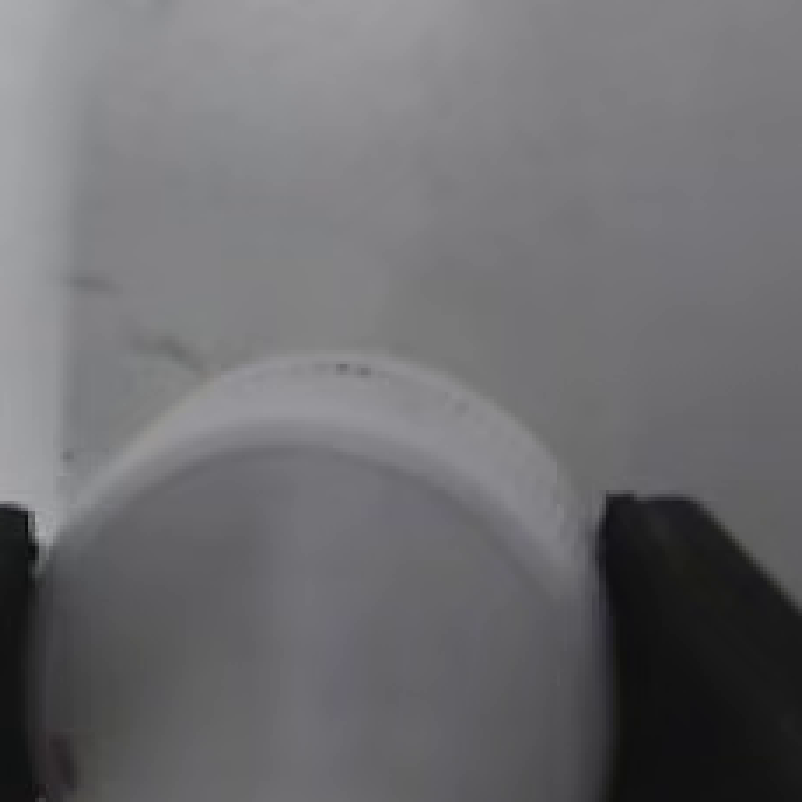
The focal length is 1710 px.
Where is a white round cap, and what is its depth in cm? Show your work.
Location: (320, 681)
Edge pixels: (33, 677), (607, 677)
Span in the image = 607 - 33 = 574 px
Actual span: about 3.6 cm
Distance = focal length * actual span / span in the image = 1710 * 3.6 / 574 = 10.7 cm
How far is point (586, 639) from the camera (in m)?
0.107
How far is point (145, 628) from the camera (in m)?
0.108
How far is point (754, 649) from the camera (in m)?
0.095
